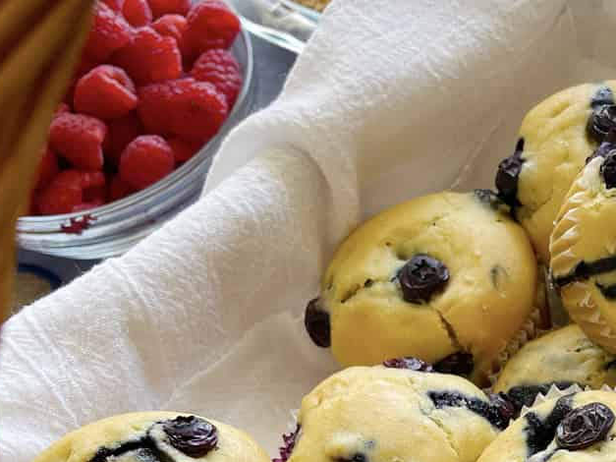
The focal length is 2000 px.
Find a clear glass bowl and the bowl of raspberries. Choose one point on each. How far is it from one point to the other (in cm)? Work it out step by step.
Clear glass bowl: at (143, 203), depth: about 66.7 cm
Bowl of raspberries: at (137, 117), depth: about 68.1 cm
Gap in the image plane: about 3.2 cm
Depth gap = 68.1 - 66.7 = 1.4 cm
Straight-line distance = sqrt(gap in the image plane^2 + depth gap^2) = sqrt(3.2^2 + 1.4^2) = 3.5 cm
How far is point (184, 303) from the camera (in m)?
0.54
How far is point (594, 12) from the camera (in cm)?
60.3
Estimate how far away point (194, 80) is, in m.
0.69
